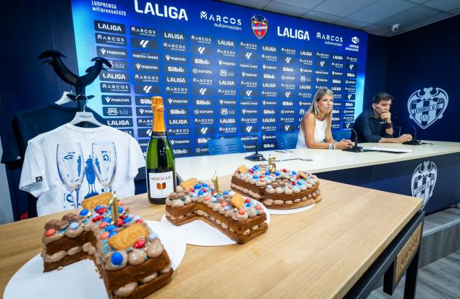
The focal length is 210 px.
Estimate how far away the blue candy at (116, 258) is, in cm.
40.0
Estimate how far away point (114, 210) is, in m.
0.52
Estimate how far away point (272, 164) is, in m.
1.04
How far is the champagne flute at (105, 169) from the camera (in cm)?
70.3
